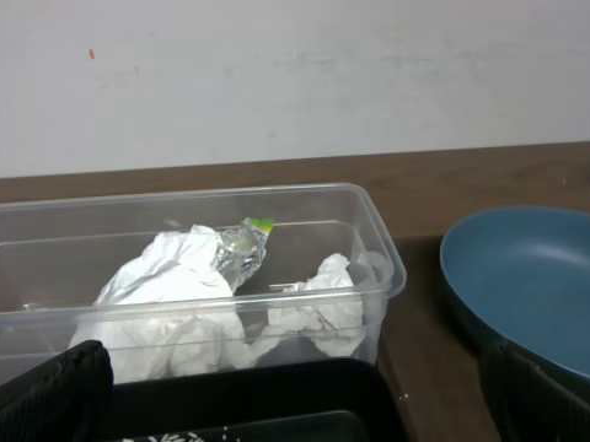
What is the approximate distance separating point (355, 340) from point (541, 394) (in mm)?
180

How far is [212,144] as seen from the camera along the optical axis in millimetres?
589

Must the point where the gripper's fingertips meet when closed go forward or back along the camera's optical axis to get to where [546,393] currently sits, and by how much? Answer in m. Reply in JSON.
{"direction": "back", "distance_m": 0.022}

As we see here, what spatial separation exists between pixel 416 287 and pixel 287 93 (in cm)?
33.8

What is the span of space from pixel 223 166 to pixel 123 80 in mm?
176

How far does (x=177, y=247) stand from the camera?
11.27 inches

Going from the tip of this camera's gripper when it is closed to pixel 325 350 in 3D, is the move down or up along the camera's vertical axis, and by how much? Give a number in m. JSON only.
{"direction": "down", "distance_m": 0.047}

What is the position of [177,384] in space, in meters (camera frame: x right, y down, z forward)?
(-0.069, 0.096, 0.232)

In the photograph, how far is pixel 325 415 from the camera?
25.4 centimetres

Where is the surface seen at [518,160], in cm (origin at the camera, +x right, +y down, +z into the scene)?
(33.1, -9.0, 59.0)

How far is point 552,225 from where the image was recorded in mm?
366

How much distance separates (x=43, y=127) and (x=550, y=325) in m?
0.640

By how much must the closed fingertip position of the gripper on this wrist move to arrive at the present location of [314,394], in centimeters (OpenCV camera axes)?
(1.3, 7.4, 15.2)

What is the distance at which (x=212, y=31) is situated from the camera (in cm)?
51.3

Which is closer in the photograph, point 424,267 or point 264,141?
point 424,267

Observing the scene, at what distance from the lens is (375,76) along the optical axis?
0.562m

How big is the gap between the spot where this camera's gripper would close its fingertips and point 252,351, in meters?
0.159

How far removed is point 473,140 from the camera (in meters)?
0.624

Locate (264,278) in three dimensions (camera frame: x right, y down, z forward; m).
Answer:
(-0.026, 0.050, 0.348)

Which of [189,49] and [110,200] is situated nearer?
[110,200]

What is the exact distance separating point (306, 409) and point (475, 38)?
0.532 metres

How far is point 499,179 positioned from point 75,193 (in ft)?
1.882

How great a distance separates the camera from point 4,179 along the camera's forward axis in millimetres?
581

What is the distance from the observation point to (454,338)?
0.304 meters

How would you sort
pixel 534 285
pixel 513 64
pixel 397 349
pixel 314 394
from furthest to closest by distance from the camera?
pixel 513 64
pixel 534 285
pixel 397 349
pixel 314 394

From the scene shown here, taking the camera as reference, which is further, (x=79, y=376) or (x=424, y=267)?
(x=424, y=267)

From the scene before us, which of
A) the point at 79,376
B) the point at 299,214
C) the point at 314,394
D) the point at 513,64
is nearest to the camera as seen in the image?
the point at 79,376
